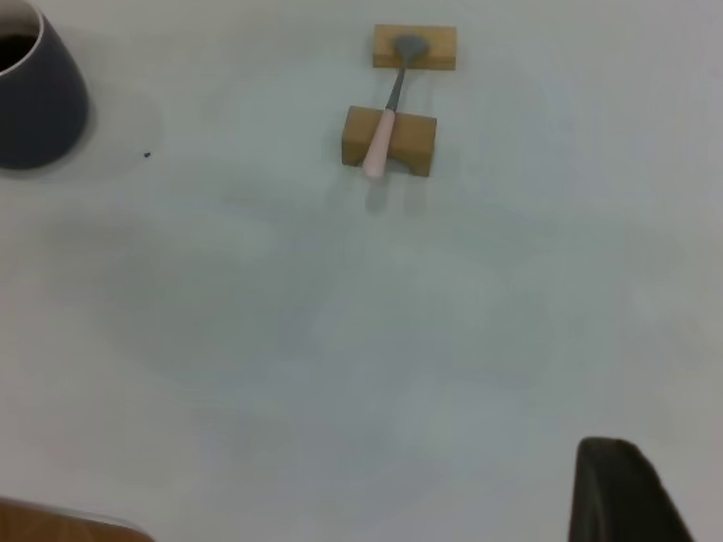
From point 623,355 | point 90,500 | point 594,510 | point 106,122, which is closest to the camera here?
point 594,510

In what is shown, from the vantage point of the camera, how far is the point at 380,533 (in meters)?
0.438

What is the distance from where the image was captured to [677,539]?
9.5 cm

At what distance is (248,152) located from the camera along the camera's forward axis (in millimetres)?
558

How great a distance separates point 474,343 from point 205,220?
188 millimetres

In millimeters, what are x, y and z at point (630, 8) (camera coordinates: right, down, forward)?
(203, -199, 629)

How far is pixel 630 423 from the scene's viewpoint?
0.469 metres

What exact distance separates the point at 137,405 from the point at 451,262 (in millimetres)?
207

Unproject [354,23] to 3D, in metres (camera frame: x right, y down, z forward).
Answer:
(-0.005, -0.185, 0.618)

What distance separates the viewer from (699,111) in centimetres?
58.1

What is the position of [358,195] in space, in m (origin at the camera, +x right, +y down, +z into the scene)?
(-0.002, -0.050, 0.542)

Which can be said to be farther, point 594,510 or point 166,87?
point 166,87

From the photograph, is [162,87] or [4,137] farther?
[162,87]

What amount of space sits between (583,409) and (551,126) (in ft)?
0.674

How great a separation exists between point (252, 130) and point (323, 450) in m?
0.231

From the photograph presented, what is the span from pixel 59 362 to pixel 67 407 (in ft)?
0.094

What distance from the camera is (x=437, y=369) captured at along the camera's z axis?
19.02 inches

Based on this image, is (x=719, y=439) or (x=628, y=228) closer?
(x=719, y=439)

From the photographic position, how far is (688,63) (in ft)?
1.978

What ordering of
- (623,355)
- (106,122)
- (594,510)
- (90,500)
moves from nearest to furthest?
1. (594,510)
2. (90,500)
3. (623,355)
4. (106,122)

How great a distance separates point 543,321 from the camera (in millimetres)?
500

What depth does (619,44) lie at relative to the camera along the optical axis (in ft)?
2.007

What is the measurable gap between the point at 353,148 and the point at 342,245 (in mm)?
66
